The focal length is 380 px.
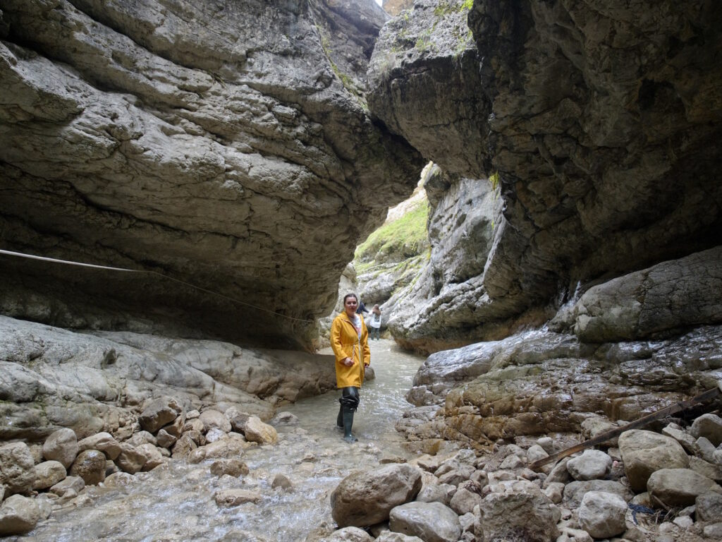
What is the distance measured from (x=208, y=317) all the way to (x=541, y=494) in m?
9.40

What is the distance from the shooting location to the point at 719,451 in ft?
9.10

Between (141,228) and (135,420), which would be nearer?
(135,420)

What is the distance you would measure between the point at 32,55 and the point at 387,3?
2558cm

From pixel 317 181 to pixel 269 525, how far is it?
24.3 ft

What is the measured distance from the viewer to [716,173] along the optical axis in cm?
558

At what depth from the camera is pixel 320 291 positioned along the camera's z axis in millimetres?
13047

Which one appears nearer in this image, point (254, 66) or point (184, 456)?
point (184, 456)

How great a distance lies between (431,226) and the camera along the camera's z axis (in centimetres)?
2145

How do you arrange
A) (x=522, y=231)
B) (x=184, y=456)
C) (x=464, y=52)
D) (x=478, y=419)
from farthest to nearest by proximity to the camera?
(x=522, y=231), (x=464, y=52), (x=478, y=419), (x=184, y=456)

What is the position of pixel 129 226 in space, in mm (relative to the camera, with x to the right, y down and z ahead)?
(-5018, -970, 8258)

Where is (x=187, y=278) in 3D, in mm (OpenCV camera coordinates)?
(-4478, 191, 9820)

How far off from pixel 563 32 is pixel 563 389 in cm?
493

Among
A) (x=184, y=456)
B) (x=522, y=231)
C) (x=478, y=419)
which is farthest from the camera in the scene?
(x=522, y=231)

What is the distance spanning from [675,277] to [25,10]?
10.7m

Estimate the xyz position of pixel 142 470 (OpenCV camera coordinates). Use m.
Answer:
(-2.60, 2.36, 4.52)

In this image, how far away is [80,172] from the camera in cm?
702

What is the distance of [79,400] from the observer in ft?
16.0

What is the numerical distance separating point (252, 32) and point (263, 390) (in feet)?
26.1

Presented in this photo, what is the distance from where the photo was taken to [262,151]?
8.62 meters

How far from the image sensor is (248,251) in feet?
32.1

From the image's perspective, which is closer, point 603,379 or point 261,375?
point 603,379

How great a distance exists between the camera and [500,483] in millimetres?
3031
